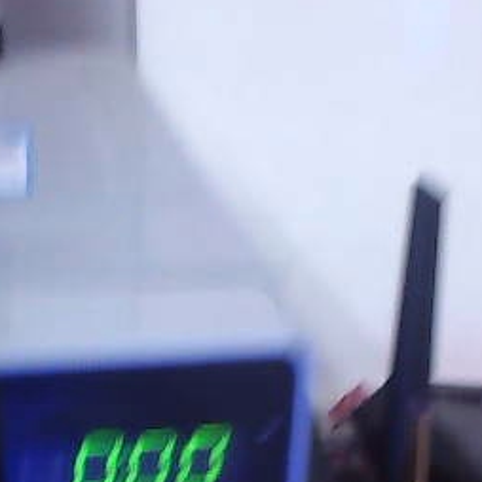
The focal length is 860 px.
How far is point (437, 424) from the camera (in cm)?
47.9
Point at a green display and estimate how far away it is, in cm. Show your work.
Position in the image: (99, 463)
Opposite edges: (73, 468), (226, 460)
Span in pixels = √((226 - 73)² + (468 - 460)²) = 153 px
True span ≈ 3.3 cm
Depth = focal length × true span / span in pixels = 860 × 3.3 / 153 = 18.5 cm
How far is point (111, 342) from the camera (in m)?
0.171
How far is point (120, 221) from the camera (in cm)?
22.8
